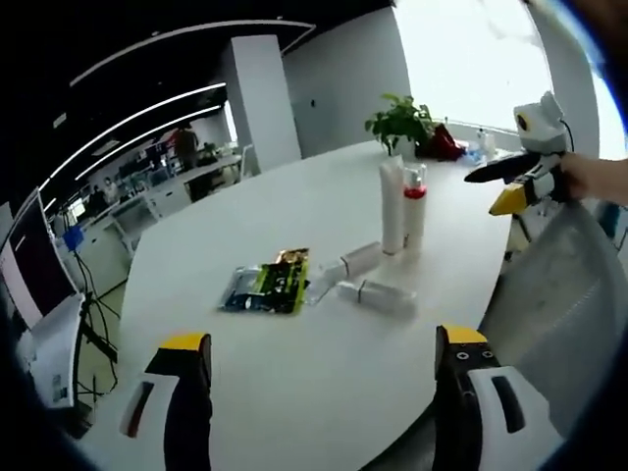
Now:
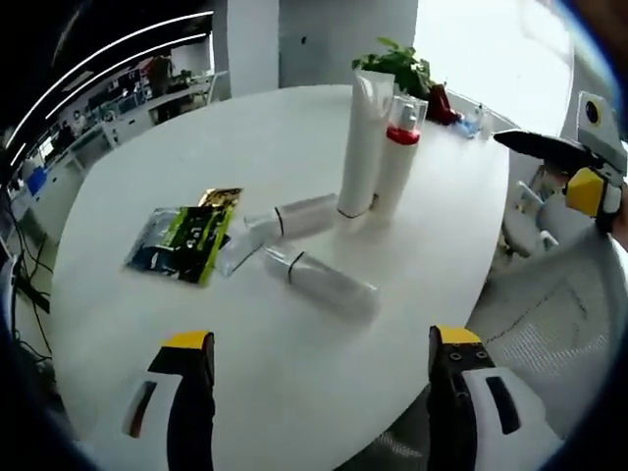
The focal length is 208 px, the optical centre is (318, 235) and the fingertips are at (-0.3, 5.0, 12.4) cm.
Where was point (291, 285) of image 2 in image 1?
[360, 304]
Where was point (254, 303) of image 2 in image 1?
[336, 319]
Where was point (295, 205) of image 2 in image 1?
[354, 252]
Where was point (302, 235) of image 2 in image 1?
[361, 272]
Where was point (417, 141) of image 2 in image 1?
[425, 193]
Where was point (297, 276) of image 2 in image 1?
[364, 296]
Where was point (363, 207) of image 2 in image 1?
[399, 246]
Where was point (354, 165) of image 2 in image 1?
[389, 219]
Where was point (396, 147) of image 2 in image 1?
[413, 202]
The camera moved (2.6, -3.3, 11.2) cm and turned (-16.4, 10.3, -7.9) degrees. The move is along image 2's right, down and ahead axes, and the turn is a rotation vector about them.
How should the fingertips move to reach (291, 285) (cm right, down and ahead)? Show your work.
In image 1: (360, 304)
Lens distortion: too large to triangulate
Estimated depth ≈ 21.0 cm
Right of the camera ≈ -2.7 cm
Down from the camera ≈ 5.2 cm
Offset = (right, down, depth) − fingertips = (-2.7, 5.2, 21.0) − (-0.3, 5.0, 12.4) = (-2.4, 0.2, 8.6) cm
If I closed now, would that point be between the fingertips? no
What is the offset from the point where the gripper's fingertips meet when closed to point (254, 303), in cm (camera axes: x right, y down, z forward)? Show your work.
In image 1: (336, 319)
Lens distortion: small
With the camera's turn undone = (336, 319) rotated by (16.4, -10.3, 7.9) degrees = (291, 255)
Shift in y = 255 − 303 = -48 px
Pixels from centre = 255 − 235 = 20 px
Depth = (focal length × move down − pixels from centre × move ahead) ÷ shift = (208 × (-3.3) − 20 × 11.2) ÷ (-48) = (-686.4 − 224) ÷ (-48) = -910.4 ÷ (-48) = 19.0 cm
Right of the camera ≈ -6.3 cm
Down from the camera ≈ 6.7 cm
Offset = (right, down, depth) − fingertips = (-6.3, 6.7, 19.0) − (-0.3, 5.0, 12.4) = (-6.0, 1.7, 6.6) cm
If I closed now, would that point be between the fingertips? no
